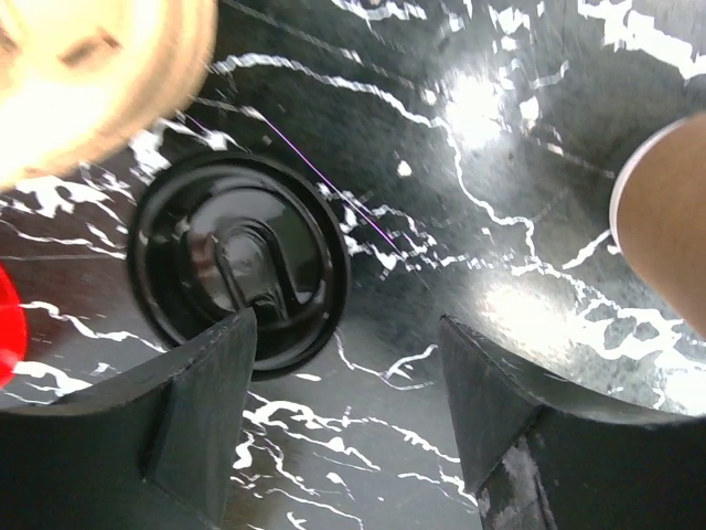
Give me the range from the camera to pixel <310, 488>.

The camera's distance to pixel <310, 488> comes out to 22 centimetres.

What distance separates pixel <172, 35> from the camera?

The camera is separated from pixel <172, 35> by 10 centimetres.

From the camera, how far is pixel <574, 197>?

Relative to the camera, pixel <574, 197> sits at a depth of 16 centimetres.

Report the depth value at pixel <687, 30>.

The scene depth at pixel <687, 30> is 14 centimetres.

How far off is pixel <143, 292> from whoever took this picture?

Measured from the camera, pixel <143, 292> is 19 centimetres away.

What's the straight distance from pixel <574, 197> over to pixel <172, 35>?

The estimated distance from pixel <172, 35> to pixel <574, 197> is 14 centimetres.

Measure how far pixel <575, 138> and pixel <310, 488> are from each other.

Measured in 3D, the distance from pixel <575, 138> to pixel <310, 488> is 20 centimetres.

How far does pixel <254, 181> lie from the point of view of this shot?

In camera coordinates, pixel <254, 181> has a depth of 17 centimetres.

